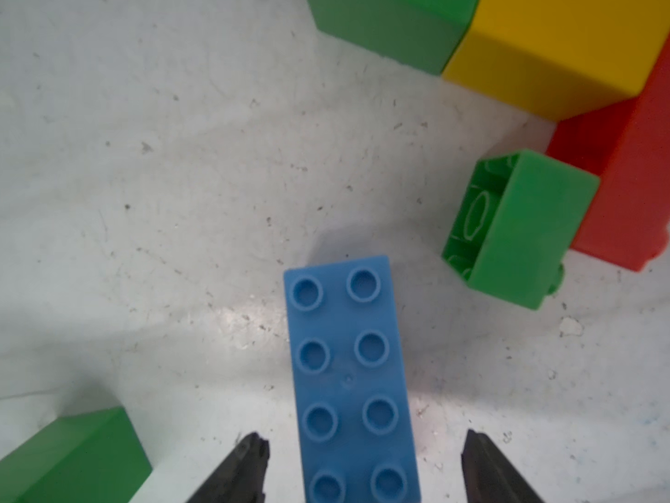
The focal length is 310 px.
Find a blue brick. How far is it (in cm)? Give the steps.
Position in the image: (352, 406)
Edge pixels: (295, 391), (404, 380)
Size in the image = √((404 - 295)² + (391 - 380)²) = 110 px
Actual size ≈ 3.0 cm
Distance from the camera = focal length · actual size / size in the image = 310 · 3.0 / 110 = 8.5 cm
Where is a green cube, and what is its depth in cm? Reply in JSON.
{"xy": [527, 195], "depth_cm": 7.1}
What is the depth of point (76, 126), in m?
0.10
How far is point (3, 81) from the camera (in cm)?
9.8
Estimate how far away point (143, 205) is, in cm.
10.6
